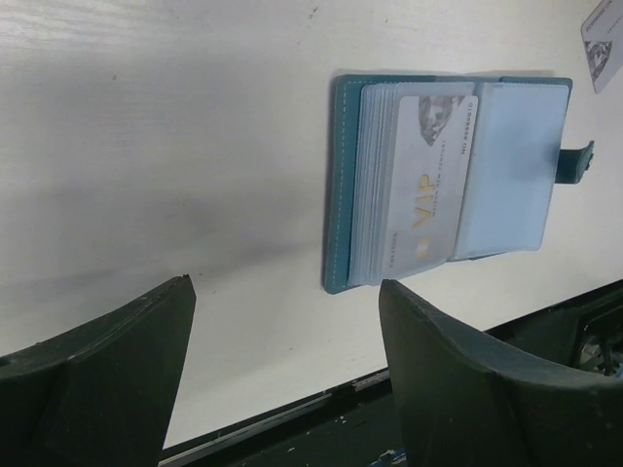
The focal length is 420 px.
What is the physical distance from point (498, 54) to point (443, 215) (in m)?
0.090

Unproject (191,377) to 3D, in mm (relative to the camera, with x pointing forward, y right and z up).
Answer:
(193, -56, -67)

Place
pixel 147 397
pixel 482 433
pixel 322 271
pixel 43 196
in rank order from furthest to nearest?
pixel 322 271, pixel 43 196, pixel 147 397, pixel 482 433

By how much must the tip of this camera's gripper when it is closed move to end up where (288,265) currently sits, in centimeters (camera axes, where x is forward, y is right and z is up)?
(5.1, -0.2, 0.3)

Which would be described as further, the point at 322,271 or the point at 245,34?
the point at 322,271

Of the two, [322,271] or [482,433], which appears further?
[322,271]

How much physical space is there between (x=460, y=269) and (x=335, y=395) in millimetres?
111

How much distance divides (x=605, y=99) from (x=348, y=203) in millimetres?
218

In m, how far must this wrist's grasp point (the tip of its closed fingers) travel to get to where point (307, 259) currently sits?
0.056

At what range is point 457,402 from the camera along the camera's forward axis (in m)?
0.074

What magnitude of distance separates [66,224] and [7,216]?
0.017 meters

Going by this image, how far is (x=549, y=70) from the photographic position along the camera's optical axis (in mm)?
249

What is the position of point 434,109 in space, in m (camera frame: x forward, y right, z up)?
(0.192, 0.056, 0.056)

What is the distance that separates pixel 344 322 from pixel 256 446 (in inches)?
3.36

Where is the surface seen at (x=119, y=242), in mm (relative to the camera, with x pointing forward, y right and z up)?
(156, -72, -4)

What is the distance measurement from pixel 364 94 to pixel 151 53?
86mm

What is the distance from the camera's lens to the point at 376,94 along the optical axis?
0.584ft

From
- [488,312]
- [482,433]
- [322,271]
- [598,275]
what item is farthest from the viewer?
[598,275]

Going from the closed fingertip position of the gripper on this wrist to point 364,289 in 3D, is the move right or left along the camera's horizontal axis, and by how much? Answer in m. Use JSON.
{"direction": "right", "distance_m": 0.037}

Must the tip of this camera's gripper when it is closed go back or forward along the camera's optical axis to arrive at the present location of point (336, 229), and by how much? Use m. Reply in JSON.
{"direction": "forward", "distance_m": 0.051}

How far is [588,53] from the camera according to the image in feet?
0.862

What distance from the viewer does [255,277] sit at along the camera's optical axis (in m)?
0.193

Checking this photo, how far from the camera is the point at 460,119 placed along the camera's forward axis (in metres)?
0.204

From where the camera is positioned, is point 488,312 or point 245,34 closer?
point 245,34

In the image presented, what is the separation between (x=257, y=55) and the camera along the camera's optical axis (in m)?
0.160

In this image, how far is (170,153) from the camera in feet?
0.508

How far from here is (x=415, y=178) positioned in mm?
199
